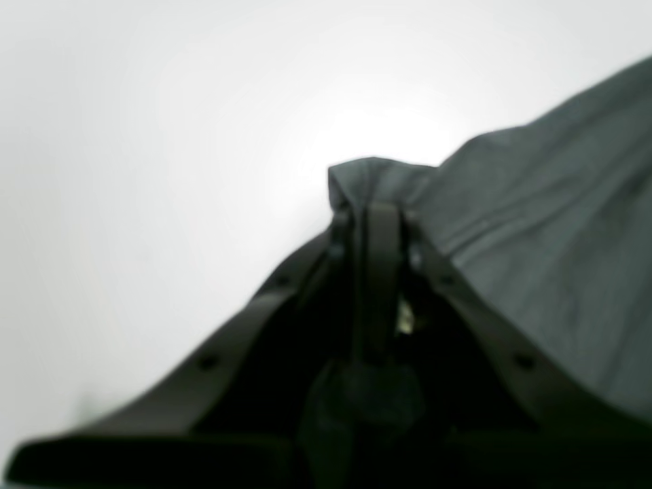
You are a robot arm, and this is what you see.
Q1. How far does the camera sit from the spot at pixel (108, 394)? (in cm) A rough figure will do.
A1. 15

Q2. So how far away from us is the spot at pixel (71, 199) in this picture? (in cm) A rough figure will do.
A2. 15

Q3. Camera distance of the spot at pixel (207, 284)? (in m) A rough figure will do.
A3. 0.14

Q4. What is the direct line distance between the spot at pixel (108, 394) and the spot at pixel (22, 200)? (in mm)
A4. 83

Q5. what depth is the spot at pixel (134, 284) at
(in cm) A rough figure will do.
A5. 15

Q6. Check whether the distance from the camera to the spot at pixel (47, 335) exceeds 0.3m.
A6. no

